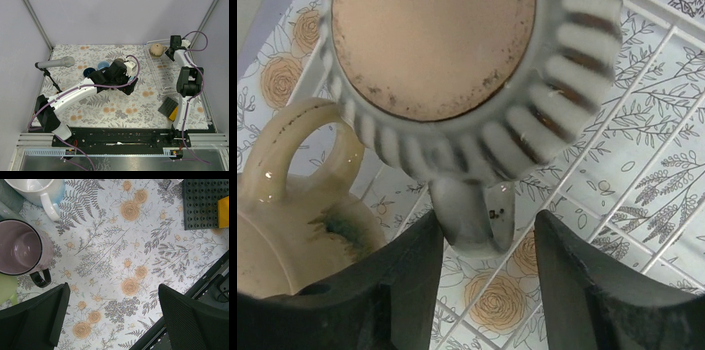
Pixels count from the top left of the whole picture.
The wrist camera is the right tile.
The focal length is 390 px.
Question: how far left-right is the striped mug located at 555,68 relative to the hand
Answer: 1.7cm right.

